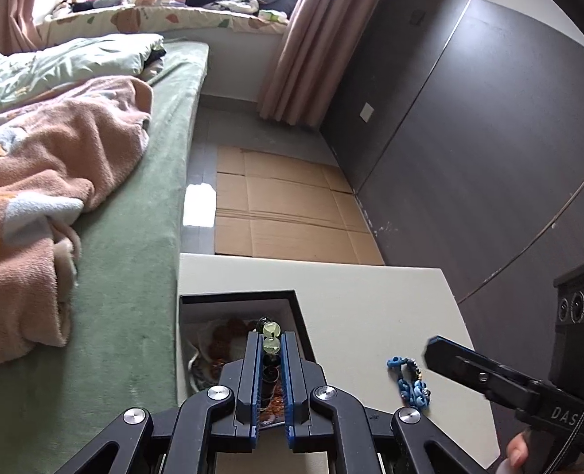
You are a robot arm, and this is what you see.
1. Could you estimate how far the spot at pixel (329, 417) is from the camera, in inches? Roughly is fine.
3 inches
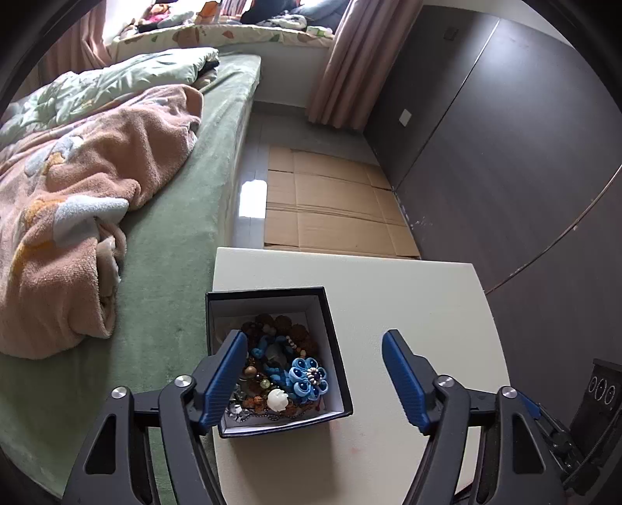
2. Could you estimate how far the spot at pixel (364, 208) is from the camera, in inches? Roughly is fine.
42 inches
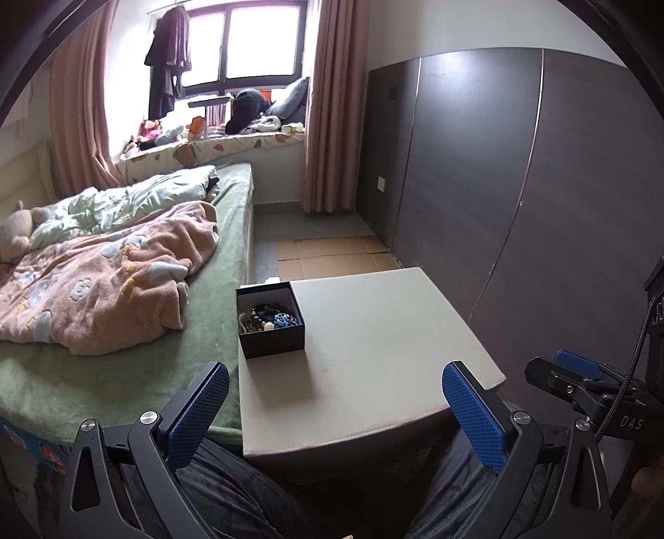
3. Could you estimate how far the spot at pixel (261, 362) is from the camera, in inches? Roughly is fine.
15 inches
